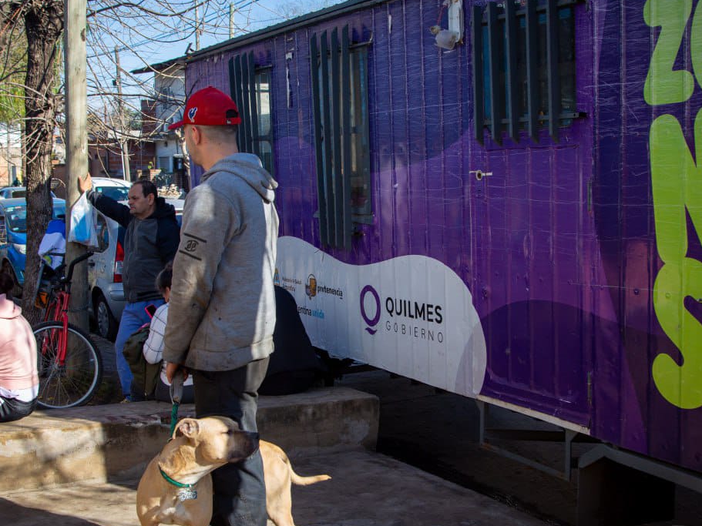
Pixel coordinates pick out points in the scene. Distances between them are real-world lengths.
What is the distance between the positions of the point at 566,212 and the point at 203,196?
6.56 ft

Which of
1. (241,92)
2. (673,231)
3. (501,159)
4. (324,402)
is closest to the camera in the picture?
(673,231)

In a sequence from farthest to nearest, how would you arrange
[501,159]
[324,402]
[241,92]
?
1. [241,92]
2. [324,402]
3. [501,159]

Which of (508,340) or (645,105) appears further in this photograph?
(508,340)

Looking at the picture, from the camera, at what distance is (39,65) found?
27.3 feet

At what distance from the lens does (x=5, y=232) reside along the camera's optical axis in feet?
46.4

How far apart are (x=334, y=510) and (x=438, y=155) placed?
7.58 feet

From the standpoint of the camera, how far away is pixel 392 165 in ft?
20.3

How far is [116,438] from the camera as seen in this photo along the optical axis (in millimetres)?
5491

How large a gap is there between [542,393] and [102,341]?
7201mm

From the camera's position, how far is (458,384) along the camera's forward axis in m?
5.59

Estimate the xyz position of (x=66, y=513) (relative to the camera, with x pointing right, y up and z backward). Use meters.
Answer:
(-1.57, -1.38, -4.91)

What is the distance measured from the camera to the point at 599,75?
14.5 feet

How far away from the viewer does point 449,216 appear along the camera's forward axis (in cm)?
560

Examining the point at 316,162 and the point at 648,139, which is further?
the point at 316,162

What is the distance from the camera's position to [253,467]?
3.78 metres

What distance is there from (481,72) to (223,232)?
7.47 ft

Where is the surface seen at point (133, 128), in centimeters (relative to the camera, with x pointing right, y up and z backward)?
(-245, 152, -1009)

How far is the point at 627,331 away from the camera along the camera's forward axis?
427 centimetres

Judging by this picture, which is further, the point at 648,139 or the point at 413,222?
the point at 413,222

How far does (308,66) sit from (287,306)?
195cm

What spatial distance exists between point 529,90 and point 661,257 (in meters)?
1.26

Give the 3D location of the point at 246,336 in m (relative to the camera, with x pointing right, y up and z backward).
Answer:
(-0.44, -0.31, -3.75)
